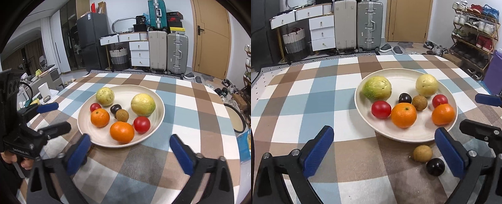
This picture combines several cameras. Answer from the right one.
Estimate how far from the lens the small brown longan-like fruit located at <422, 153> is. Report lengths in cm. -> around 13.9 cm
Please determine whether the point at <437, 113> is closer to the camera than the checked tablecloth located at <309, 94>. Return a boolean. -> true
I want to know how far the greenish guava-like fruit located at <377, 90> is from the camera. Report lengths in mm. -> around 201 mm
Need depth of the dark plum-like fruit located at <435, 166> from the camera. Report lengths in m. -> around 0.124 m
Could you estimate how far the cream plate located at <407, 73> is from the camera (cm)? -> around 28.9 cm
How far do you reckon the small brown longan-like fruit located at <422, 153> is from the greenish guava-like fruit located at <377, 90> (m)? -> around 0.121 m
